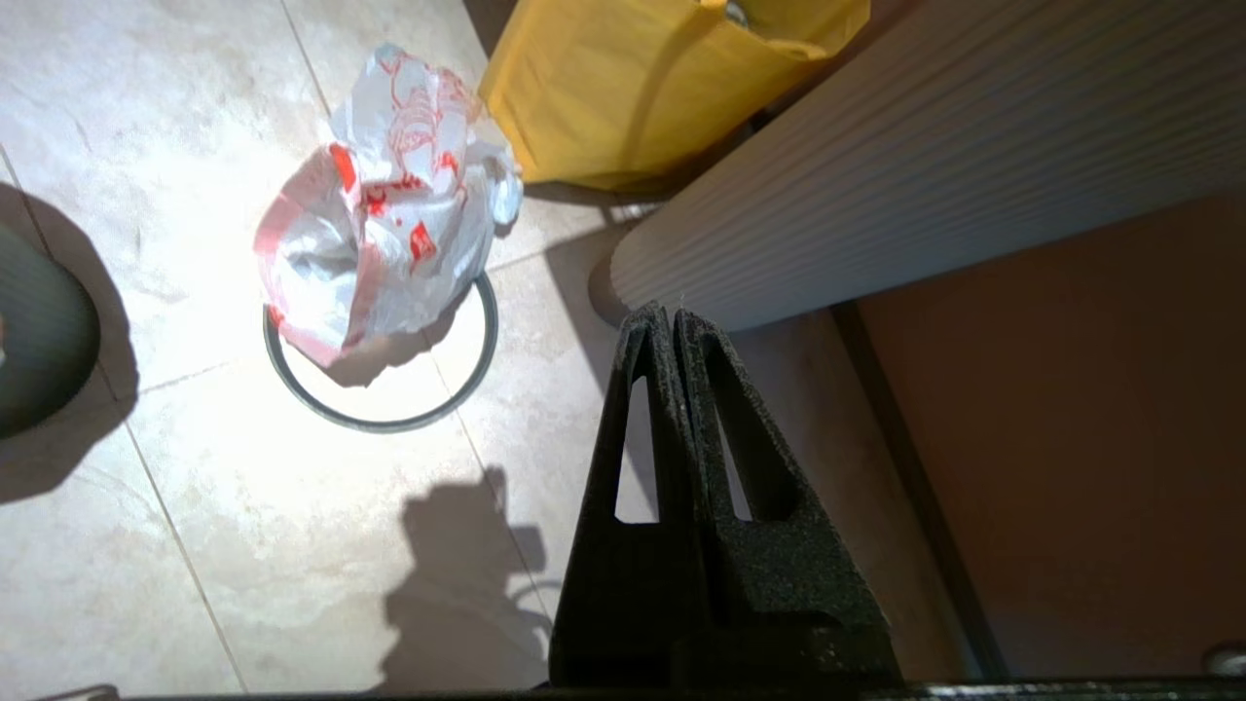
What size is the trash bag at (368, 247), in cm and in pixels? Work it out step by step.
True size ~ 30.9 cm
Edges: (300, 349), (472, 96)
Apparent size = sqrt((472 - 300)**2 + (349 - 96)**2) = 306 px
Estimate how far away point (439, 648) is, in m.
0.710
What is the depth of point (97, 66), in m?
0.652
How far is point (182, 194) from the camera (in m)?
0.671
